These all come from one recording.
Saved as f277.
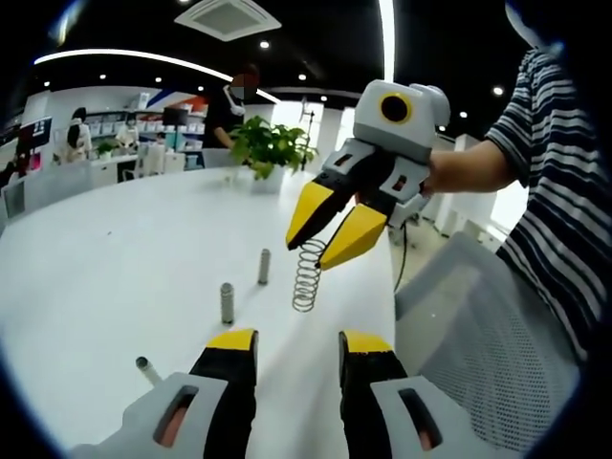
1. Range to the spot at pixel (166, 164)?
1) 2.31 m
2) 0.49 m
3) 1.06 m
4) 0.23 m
1)
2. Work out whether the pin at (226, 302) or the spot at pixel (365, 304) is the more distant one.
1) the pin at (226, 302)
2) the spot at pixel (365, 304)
2)
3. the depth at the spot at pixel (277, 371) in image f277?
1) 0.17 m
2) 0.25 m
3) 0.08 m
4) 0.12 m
1)
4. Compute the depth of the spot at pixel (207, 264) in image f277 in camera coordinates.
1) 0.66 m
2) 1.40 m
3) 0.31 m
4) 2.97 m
3)
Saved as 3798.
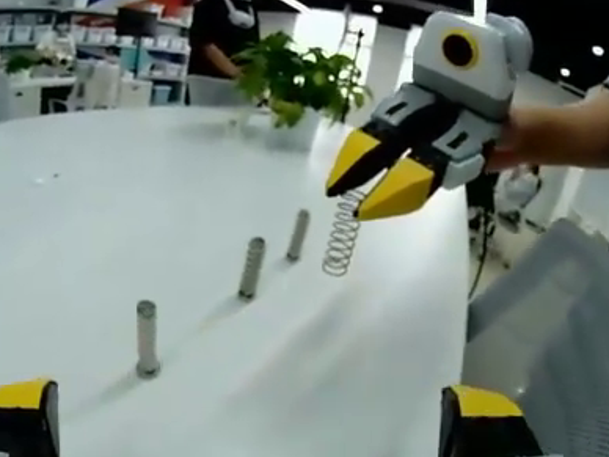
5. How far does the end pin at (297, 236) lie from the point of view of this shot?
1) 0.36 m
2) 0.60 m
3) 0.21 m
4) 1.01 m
1)
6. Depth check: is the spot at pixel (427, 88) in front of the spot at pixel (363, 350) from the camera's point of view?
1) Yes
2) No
1)
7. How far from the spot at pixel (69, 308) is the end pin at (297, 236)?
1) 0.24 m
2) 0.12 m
1)
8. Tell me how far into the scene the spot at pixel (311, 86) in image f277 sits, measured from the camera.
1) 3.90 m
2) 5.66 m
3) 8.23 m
1)
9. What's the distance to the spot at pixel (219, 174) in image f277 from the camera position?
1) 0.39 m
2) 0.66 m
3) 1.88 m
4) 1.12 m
4)
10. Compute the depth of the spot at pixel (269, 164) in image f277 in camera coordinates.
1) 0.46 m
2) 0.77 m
2)
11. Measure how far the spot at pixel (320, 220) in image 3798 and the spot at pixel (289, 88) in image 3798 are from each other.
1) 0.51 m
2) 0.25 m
1)
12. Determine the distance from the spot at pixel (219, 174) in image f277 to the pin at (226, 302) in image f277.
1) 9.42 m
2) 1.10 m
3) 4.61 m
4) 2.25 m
2)
